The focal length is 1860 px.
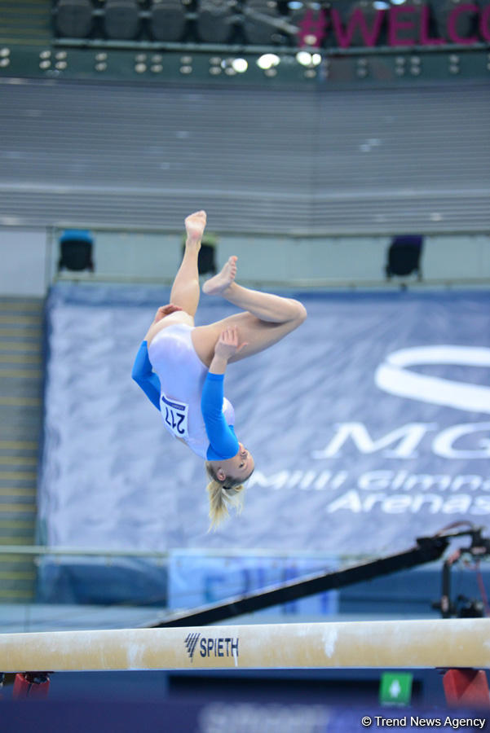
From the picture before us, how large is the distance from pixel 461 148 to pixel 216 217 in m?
3.50

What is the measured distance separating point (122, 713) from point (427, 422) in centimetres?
1503

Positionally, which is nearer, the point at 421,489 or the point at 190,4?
the point at 421,489

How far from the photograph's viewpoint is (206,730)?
12.7ft

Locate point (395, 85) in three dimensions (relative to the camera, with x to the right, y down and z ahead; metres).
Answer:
(2.08, -3.89, 25.75)

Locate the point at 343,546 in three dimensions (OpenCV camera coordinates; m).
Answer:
(0.96, 1.75, 18.05)

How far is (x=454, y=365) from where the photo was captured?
751 inches

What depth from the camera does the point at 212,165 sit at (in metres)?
25.1

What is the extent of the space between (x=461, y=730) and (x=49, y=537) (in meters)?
14.5

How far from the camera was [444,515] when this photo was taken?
59.0ft

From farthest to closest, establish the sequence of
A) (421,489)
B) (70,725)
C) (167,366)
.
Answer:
(421,489), (167,366), (70,725)

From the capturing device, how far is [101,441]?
18969 millimetres

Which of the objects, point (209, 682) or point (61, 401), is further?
point (61, 401)

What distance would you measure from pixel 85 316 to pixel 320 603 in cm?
470

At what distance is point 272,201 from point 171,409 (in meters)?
16.1

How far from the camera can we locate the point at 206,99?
84.8ft

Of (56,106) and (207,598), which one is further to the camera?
(56,106)

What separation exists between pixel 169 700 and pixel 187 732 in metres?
0.08

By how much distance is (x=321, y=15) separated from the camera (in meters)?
27.0

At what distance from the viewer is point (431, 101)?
25578 millimetres

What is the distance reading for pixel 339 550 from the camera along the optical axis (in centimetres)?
1795

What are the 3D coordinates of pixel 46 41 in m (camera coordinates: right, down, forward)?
(-2.90, -4.77, 27.17)

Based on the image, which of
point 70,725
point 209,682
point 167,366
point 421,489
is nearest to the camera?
point 70,725
